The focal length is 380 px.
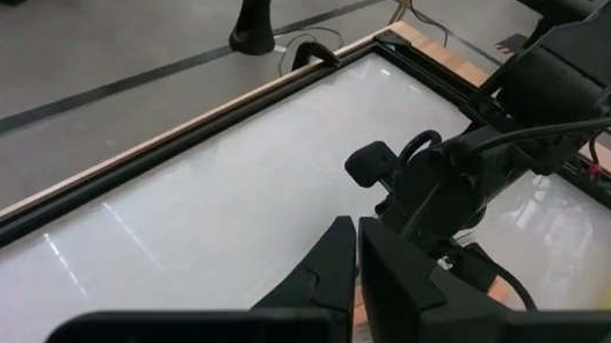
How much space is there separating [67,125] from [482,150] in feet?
5.60

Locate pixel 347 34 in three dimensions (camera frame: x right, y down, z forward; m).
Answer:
(0.289, -0.949, 2.572)

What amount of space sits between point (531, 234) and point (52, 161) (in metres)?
1.57

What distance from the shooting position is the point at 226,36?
221.7cm

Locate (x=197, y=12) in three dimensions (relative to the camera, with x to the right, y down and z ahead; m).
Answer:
(-0.660, -0.978, 2.315)

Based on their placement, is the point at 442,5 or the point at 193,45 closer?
the point at 193,45

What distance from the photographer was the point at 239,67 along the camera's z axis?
2.05 metres

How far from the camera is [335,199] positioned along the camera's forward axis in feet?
1.60

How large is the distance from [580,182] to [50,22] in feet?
7.73

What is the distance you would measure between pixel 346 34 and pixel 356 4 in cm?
50.8

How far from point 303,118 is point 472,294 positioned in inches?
20.80

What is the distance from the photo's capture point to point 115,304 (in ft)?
1.18

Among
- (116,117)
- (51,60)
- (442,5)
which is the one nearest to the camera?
(116,117)

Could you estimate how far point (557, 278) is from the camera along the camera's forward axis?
0.48 m

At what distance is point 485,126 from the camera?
27.4cm

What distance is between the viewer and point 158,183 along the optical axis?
1.489 ft

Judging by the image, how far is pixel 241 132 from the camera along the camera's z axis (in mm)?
534

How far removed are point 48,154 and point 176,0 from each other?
1.36 m

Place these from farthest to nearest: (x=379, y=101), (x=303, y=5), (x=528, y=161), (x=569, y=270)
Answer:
(x=303, y=5), (x=379, y=101), (x=569, y=270), (x=528, y=161)

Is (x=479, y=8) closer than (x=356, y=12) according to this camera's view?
No

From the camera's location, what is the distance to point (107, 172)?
43.6cm

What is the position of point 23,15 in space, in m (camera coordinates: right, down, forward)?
(-1.426, -0.790, 1.944)

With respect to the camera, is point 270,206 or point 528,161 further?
point 270,206
